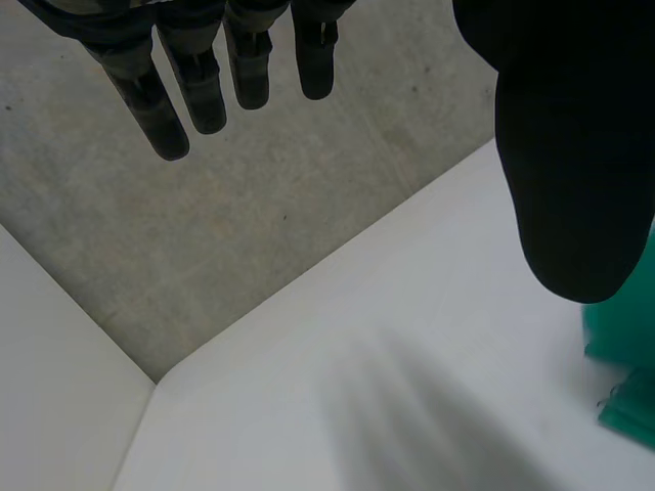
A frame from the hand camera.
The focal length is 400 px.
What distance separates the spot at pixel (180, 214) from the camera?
26.0 in
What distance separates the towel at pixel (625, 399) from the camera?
8.0 in
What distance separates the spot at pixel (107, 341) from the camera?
25.8 in
